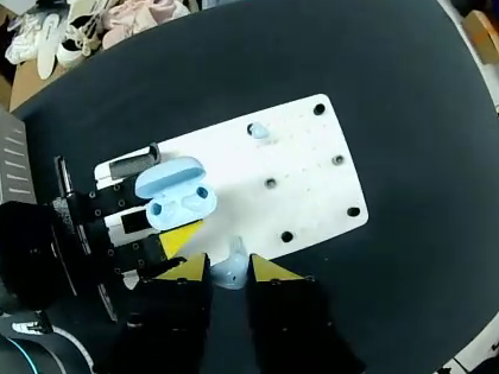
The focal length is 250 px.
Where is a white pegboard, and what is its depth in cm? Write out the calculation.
Position in the image: (304, 154)
Edges: (240, 118), (281, 254)
Apparent size = √((281 - 240)² + (254 - 118)²) = 142 px
True size ≈ 15.7 cm
Depth = focal length · true size / apparent size = 250 · 15.7 / 142 = 27.6 cm
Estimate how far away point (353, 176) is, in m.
0.258
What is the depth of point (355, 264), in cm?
25.3
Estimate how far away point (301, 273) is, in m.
0.257
